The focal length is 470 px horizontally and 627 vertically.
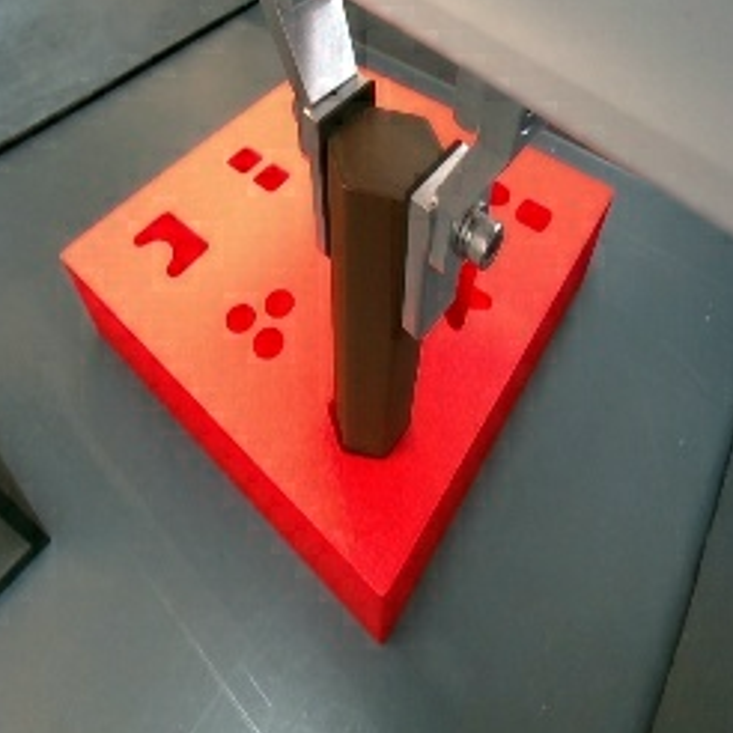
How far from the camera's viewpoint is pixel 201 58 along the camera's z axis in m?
0.470

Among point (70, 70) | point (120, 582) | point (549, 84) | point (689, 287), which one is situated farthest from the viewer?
point (70, 70)

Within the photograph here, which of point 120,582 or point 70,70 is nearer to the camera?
point 120,582

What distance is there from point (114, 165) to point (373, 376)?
0.330m

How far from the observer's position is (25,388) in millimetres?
274

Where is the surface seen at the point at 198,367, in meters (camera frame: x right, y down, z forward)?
(-0.079, 0.000, 0.216)

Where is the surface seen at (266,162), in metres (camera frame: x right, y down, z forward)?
(-0.064, -0.098, 0.294)

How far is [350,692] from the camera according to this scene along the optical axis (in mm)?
196

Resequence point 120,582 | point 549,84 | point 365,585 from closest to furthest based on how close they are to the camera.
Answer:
1. point 549,84
2. point 365,585
3. point 120,582

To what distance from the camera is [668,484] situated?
241mm

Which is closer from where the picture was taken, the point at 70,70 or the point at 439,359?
the point at 439,359

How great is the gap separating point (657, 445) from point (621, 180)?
18.4cm

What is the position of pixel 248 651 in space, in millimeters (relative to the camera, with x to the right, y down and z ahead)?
(-52, 94, 204)

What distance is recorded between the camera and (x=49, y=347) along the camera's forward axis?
0.289m

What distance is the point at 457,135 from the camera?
306 millimetres

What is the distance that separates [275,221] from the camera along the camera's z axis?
0.266 meters

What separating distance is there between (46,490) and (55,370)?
0.064 m

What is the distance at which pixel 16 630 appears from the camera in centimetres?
20.9

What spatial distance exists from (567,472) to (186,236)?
0.230 meters

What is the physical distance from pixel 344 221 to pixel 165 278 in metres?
0.156

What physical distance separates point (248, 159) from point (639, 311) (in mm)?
261

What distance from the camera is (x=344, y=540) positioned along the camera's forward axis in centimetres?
17.7

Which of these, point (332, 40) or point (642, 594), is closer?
point (332, 40)
